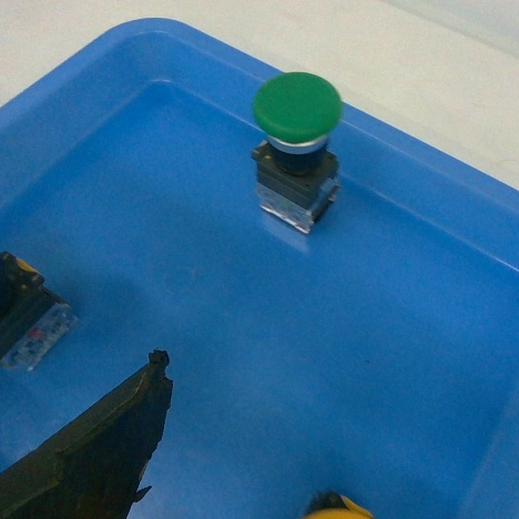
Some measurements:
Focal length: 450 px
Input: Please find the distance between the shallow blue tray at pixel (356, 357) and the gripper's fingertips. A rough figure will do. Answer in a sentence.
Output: Right now, the shallow blue tray at pixel (356, 357) is 4 inches from the gripper tips.
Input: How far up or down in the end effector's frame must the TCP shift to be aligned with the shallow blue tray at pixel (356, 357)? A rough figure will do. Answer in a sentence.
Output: For the arm to point straight at the shallow blue tray at pixel (356, 357), its up/down shift in the end effector's frame is 3 inches down.
